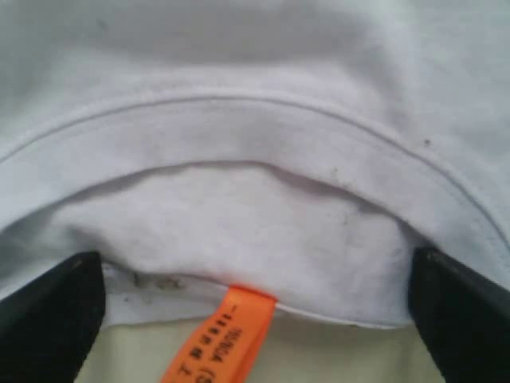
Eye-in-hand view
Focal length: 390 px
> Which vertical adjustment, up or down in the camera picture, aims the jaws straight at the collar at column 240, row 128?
Shift up, then it points at the collar at column 240, row 128.
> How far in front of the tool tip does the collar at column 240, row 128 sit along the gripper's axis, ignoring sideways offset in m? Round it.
0.01 meters from the fingertips.
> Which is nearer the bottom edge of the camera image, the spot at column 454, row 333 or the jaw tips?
The spot at column 454, row 333 is nearer the bottom of the camera image than the jaw tips.
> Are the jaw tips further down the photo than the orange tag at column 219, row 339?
No.
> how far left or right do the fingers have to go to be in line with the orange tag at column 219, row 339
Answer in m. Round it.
Roughly 0.01 meters left for the orange tag at column 219, row 339.
